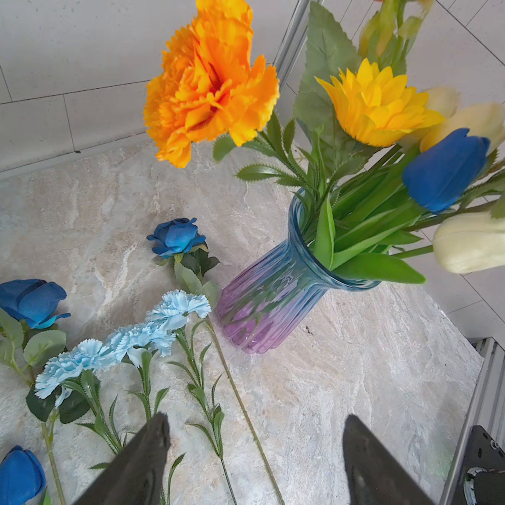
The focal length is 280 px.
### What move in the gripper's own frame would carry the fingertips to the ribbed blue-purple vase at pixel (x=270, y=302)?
Right: 1.2 cm; down: 8.6 cm; forward: 18.7 cm

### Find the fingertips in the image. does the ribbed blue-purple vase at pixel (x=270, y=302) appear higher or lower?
Higher

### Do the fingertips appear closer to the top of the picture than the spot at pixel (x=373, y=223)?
No

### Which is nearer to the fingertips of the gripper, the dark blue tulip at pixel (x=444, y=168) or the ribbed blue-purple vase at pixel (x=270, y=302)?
The dark blue tulip

